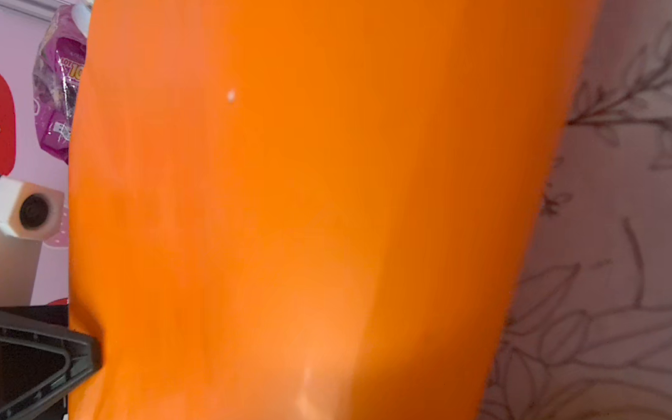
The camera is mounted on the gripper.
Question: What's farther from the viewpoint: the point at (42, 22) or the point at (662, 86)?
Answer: The point at (42, 22), by depth.

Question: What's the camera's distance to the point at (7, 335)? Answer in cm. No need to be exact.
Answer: About 18 cm.

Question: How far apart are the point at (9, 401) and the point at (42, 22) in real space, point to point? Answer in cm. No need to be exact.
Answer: 70 cm or so.

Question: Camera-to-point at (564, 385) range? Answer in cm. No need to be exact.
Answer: Looks like 8 cm.

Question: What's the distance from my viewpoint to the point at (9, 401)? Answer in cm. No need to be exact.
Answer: It's about 18 cm away.

